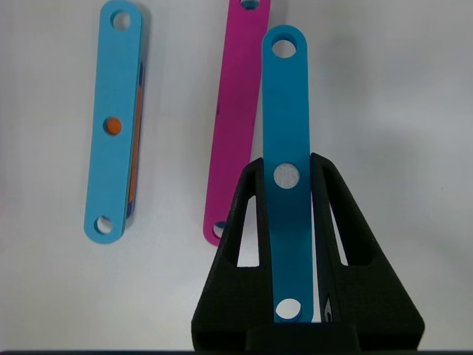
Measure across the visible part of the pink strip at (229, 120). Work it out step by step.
True span ≈ 2.0 cm
Opposite edges: (215, 119), (255, 124)
Span in the image = √((255 - 215)² + (124 - 119)²) = 40 px
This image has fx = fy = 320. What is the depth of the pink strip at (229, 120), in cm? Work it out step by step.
Distance = focal length × true span / span in the image = 320 × 2.0 / 40 = 16.0 cm
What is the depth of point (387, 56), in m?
0.164
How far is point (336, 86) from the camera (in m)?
0.166
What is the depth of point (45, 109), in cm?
16.9
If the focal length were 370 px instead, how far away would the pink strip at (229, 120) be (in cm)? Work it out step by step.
Distance = focal length × true span / span in the image = 370 × 2.0 / 40 = 18.5 cm
